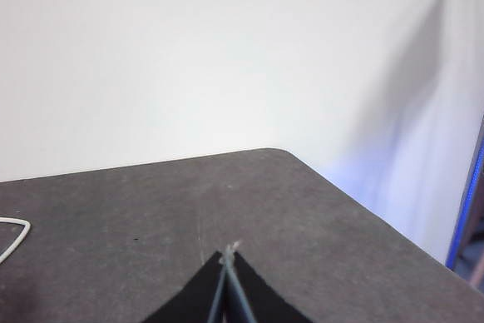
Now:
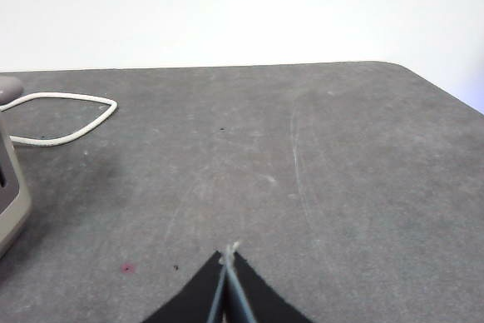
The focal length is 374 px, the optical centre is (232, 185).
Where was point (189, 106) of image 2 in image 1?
[103, 216]
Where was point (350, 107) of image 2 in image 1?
[247, 201]
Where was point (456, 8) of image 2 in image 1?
[323, 103]
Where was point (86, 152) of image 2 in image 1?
[3, 286]
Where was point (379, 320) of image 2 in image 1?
out of view
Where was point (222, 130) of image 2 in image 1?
[136, 240]
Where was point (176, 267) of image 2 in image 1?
out of view
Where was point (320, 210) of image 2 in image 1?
hidden
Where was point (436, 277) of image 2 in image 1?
out of view
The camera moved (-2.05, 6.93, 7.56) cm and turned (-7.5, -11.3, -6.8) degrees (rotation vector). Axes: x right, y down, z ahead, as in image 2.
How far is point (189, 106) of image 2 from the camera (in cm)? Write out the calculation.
In image 1: (103, 216)
Lens distortion: small
With the camera's turn undone = (103, 216) rotated by (7.5, 11.3, 6.8) degrees = (181, 156)
Disparity in y = 156 - 106 = 50 px
Pixels from centre = 156 - 185 = -29 px
Depth = (focal length × move down - pixels from centre × move ahead) / disparity = (374 × 6.93 - (-29) × 7.56) / 50 = (2591.82 - (-219.24)) / 50 = 2811.06 / 50 = 56.2 cm
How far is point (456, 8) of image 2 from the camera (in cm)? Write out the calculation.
In image 1: (323, 103)
Lens distortion: small
With the camera's turn undone = (323, 103) rotated by (7.5, 11.3, 6.8) degrees = (425, 59)
Disparity in y = 59 - 8 = 51 px
Pixels from centre = 59 - 185 = -126 px
Depth = (focal length × move down - pixels from centre × move ahead) / disparity = (374 × 6.93 - (-126) × 7.56) / 51 = (2591.82 - (-952.56)) / 51 = 3544.38 / 51 = 69.5 cm
